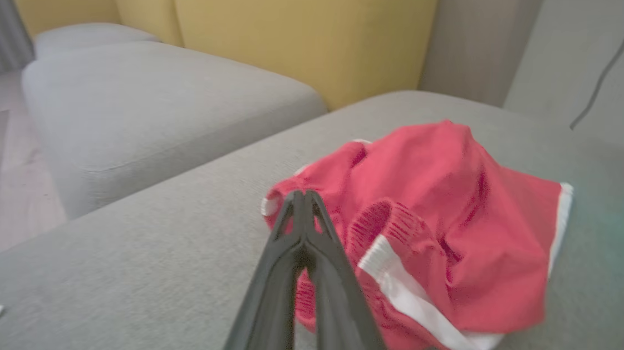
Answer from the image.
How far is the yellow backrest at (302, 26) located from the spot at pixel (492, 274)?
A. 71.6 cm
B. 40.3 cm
A. 71.6 cm
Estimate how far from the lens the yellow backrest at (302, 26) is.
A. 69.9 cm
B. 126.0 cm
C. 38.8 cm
A. 69.9 cm
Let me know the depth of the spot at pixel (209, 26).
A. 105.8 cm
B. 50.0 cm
A. 105.8 cm
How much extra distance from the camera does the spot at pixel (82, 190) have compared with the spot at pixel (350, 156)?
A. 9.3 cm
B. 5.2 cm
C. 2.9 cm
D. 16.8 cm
D. 16.8 cm
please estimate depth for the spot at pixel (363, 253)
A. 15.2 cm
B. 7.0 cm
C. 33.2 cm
A. 15.2 cm
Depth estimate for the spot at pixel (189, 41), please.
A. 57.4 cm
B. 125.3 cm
B. 125.3 cm
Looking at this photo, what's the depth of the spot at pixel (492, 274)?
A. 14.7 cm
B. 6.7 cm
A. 14.7 cm
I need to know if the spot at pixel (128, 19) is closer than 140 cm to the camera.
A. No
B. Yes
A. No
